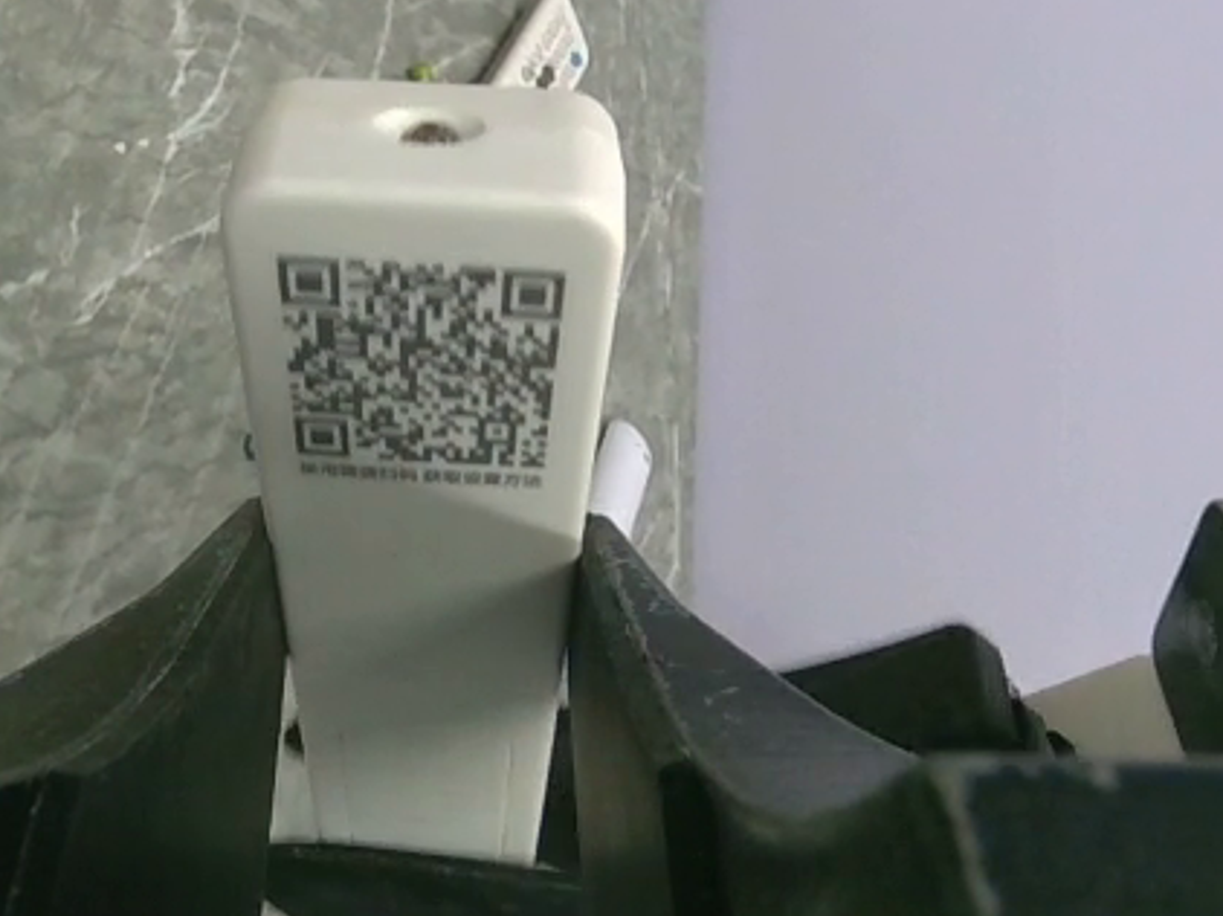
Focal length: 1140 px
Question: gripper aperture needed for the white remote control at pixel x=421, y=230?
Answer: 3.5 centimetres

